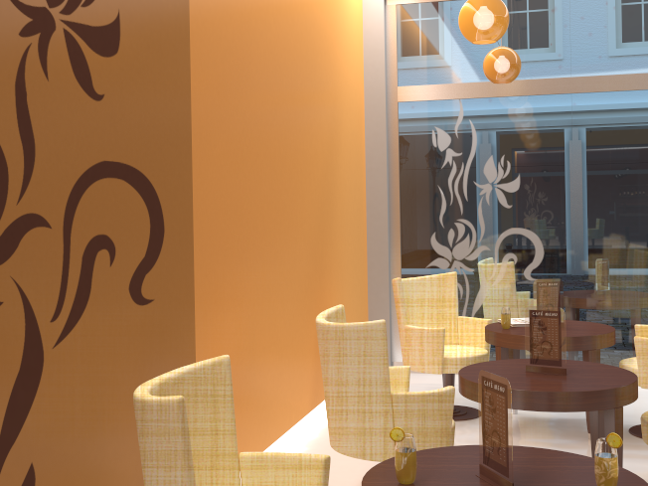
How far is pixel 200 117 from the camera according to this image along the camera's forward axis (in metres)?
4.35

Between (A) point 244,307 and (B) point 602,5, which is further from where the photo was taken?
(B) point 602,5

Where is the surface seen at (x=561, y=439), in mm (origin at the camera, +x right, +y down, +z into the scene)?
(1538, 1275, 5794)

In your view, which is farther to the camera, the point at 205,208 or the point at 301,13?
the point at 301,13

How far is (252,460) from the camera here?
311 cm

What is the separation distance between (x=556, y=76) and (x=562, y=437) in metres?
3.37

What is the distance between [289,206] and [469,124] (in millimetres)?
2767

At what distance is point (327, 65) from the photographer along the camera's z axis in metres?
6.79

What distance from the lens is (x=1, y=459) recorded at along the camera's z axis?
2795 millimetres

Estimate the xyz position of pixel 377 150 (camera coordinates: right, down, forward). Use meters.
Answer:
(0.49, -0.85, 8.09)

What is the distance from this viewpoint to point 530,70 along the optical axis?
7789mm

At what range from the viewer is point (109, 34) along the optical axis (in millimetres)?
3460

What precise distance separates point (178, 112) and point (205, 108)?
332 millimetres

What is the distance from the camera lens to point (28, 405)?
2935mm

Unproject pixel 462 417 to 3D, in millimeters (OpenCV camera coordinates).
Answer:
(993, 1251, 6385)

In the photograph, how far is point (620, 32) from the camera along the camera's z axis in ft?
24.9

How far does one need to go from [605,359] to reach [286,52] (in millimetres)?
4040

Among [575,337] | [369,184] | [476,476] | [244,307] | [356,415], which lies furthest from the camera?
[369,184]

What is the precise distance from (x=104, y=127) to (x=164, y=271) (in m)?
0.80

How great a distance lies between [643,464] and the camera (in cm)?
522

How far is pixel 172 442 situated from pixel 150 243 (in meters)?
1.49

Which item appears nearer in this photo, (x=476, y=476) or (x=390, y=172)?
(x=476, y=476)

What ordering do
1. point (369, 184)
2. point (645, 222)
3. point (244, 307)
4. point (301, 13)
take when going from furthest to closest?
1. point (369, 184)
2. point (645, 222)
3. point (301, 13)
4. point (244, 307)
